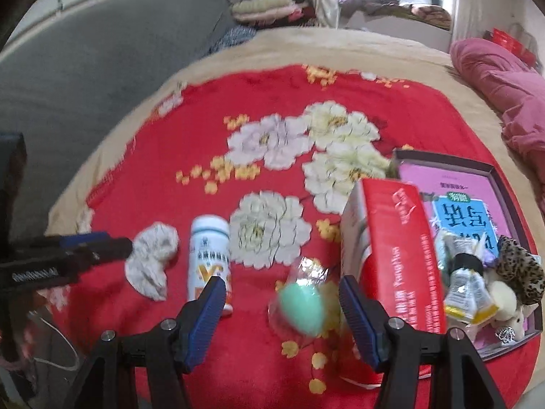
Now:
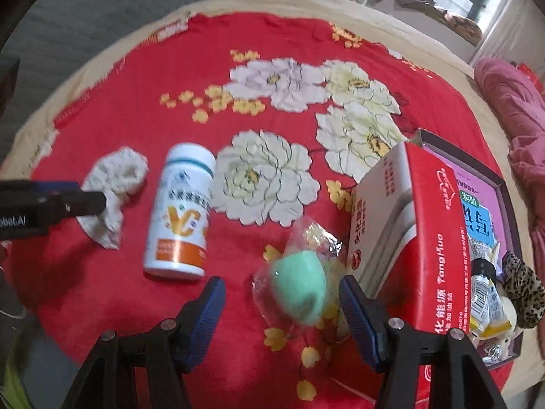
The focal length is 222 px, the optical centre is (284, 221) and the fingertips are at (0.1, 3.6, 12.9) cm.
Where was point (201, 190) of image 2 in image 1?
[221, 250]
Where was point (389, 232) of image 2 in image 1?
[355, 255]
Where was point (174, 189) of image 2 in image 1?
[201, 252]
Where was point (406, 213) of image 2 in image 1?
[363, 238]
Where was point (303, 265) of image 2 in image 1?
[304, 291]
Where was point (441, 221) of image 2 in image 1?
[399, 236]
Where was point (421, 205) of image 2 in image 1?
[375, 228]
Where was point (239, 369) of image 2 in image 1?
[262, 374]
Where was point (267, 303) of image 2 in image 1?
[280, 324]
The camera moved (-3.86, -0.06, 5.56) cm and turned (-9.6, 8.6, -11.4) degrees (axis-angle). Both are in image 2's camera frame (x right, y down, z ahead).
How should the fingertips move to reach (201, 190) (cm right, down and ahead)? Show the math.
Same point in image 1: (221, 250)
Lens distortion: too large to triangulate
Depth ≈ 16.5 cm
Right of the camera ≈ -6.5 cm
Down from the camera ≈ -2.5 cm
Offset = (right, down, depth) - fingertips = (-6.5, -2.5, 16.5) - (0.1, 3.6, 12.9) = (-6.6, -6.1, 3.6) cm
Is that point where the fingertips would close? no
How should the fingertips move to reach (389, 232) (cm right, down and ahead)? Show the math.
Same point in image 1: (355, 255)
Lens distortion: small
Without the rotation = (355, 255) rotated by (9.6, -8.6, 11.4) degrees = (315, 227)
Shift in x = 315 - 389 = -74 px
Pixels from centre = 315 - 284 = 31 px
Depth = (focal length * move right - pixels from centre * move ahead) / shift = (222 * (-3.86) - 31 * 5.56) / (-74) = (-856.92 - 172.36) / (-74) = -1029.28 / (-74) = 13.9 cm
Right of the camera ≈ 7.2 cm
Down from the camera ≈ 0.7 cm
Offset = (right, down, depth) - fingertips = (7.2, 0.7, 13.9) - (0.1, 3.6, 12.9) = (7.1, -2.9, 1.0) cm
Is that point where the fingertips would close? no
